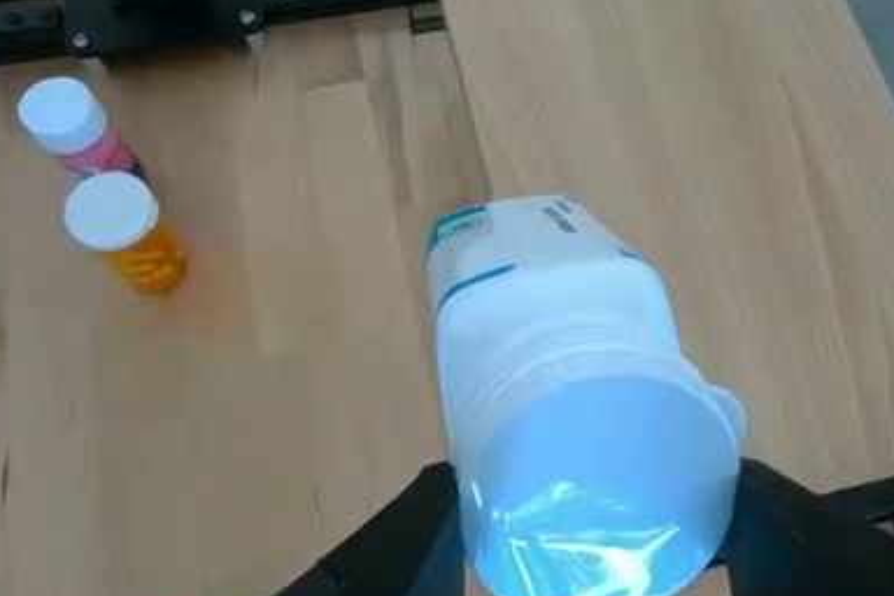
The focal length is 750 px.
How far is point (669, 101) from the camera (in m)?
0.338
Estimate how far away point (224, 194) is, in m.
0.478
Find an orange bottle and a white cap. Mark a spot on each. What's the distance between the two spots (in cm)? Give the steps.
Orange bottle: pixel (115, 222), depth ≈ 39.4 cm
White cap: pixel (61, 115), depth ≈ 40.0 cm
Offset across the image ≈ 6.8 cm
Depth offset = 40.0 − 39.4 = 0.6 cm
Straight-line distance = √(offset across the image² + depth offset²) = √(6.8² + 0.6²) = 6.8 cm
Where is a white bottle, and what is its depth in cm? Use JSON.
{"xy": [594, 434], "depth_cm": 8.5}
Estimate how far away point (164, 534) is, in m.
0.404
